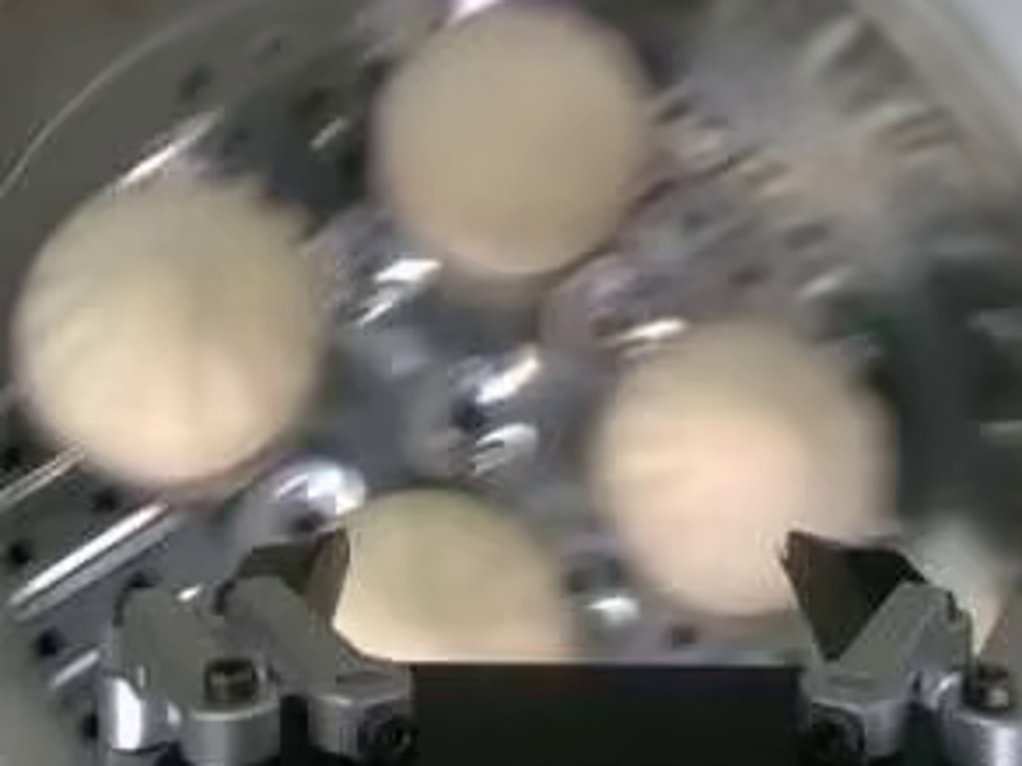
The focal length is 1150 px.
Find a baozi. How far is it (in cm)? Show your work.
Location: (743, 456)
Edges: (633, 554), (839, 381)
Size in the image = sqrt((839 - 633)^2 + (554 - 381)^2) = 269 px
Actual size ≈ 6.8 cm
Depth = focal length * actual size / size in the image = 1150 * 6.8 / 269 = 29.1 cm
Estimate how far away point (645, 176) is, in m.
0.322
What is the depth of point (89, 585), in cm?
28.7
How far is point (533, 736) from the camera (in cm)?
14.9
